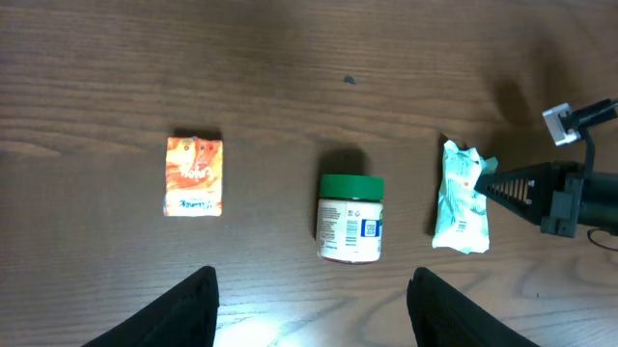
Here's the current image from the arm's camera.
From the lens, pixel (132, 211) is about 0.308m away.
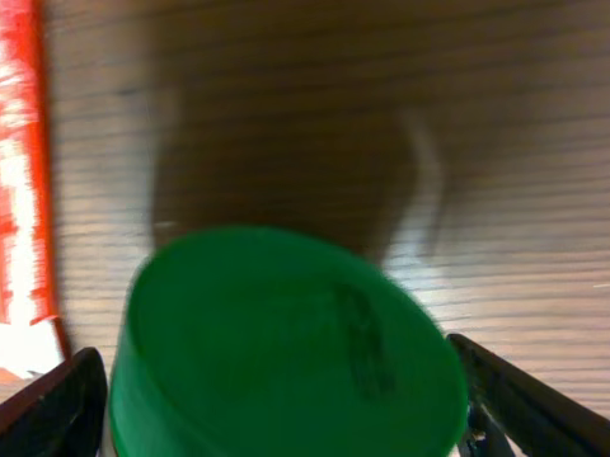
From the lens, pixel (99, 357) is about 0.091m away.
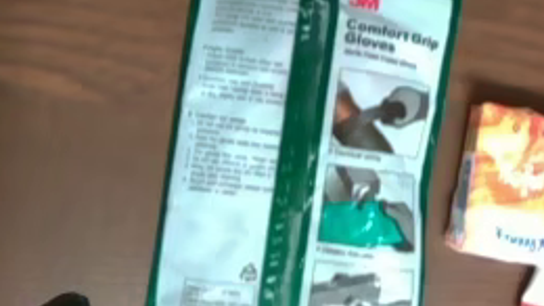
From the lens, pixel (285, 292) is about 0.335m away.
